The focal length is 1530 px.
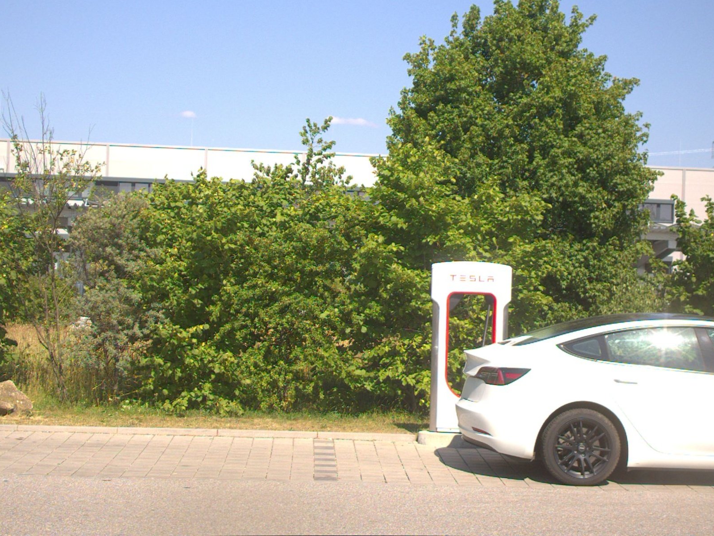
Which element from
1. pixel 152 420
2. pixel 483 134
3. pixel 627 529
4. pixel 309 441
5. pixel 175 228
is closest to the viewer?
pixel 627 529

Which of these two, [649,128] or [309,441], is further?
[649,128]

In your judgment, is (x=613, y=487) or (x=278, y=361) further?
(x=278, y=361)

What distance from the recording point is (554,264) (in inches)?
782

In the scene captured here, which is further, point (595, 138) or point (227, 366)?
point (595, 138)

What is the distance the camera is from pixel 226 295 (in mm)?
17402

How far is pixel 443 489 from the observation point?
12462mm

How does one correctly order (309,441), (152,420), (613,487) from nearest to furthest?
(613,487) < (309,441) < (152,420)

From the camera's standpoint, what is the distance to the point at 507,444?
12945 millimetres

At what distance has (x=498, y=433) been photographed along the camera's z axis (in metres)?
13.1

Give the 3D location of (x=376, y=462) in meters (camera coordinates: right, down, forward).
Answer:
(0.18, 1.74, 13.83)

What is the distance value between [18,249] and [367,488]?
7.37m

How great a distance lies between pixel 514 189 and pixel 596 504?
8457mm

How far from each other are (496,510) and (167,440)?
15.9ft

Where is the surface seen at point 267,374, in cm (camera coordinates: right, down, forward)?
(-102, 121, 1746)

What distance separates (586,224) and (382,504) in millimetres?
9782

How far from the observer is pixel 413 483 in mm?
12693

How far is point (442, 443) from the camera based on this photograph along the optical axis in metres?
15.1

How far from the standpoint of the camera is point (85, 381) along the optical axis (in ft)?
61.7

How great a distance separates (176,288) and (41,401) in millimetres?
1993

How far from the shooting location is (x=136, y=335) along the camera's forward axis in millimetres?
17255

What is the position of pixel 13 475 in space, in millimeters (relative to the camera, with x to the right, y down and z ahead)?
(-2764, 1651, 12247)

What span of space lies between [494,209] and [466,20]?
130 inches
